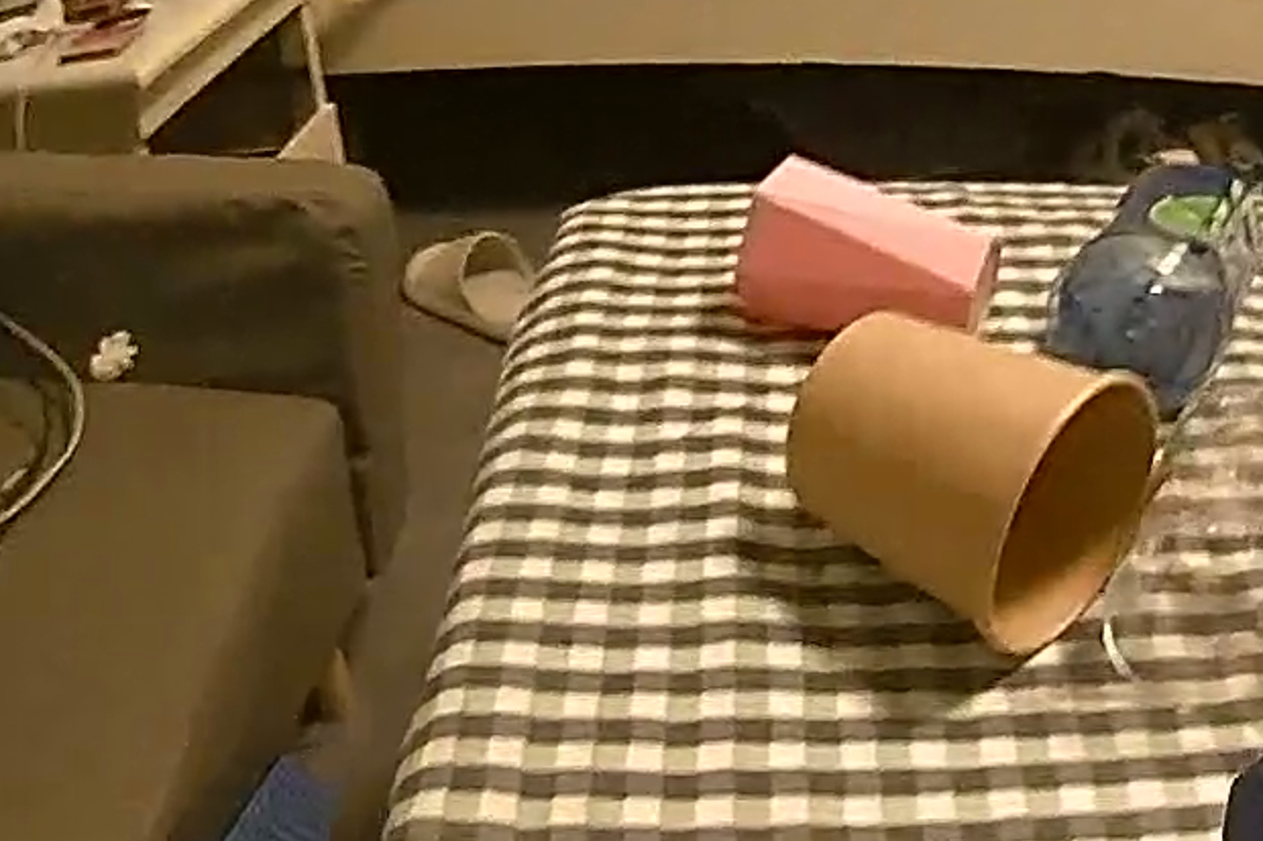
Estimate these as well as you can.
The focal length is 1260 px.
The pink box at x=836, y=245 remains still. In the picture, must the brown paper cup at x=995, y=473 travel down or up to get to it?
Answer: up
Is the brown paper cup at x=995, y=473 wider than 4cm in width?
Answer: yes
